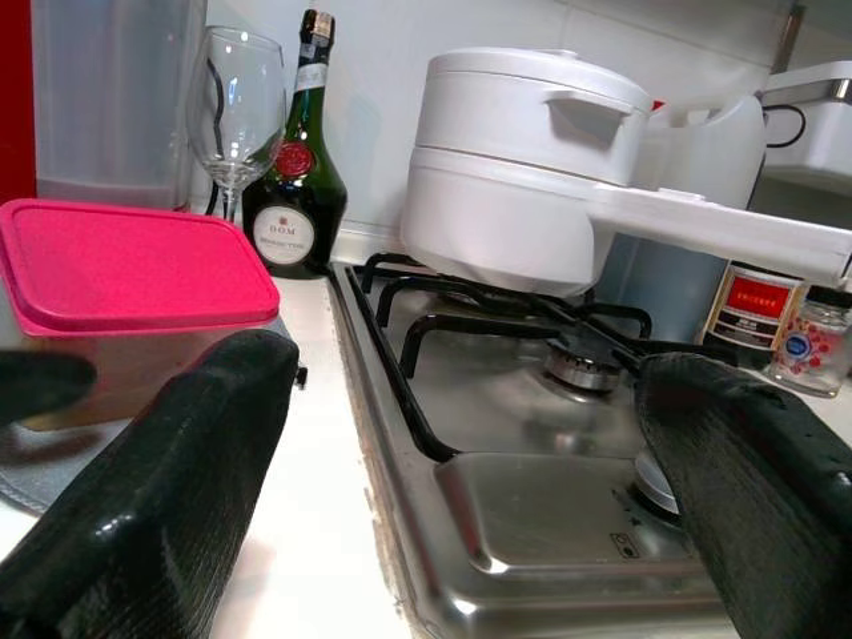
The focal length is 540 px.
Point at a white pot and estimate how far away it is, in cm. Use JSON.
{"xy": [549, 109], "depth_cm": 38.0}
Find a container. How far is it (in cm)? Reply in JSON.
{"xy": [128, 289], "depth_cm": 18.7}
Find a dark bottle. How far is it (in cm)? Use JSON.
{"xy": [294, 207], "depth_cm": 48.7}
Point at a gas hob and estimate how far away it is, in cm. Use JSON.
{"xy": [495, 396], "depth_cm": 30.0}
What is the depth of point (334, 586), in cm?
15.1
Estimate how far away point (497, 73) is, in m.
0.39
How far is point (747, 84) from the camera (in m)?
0.71
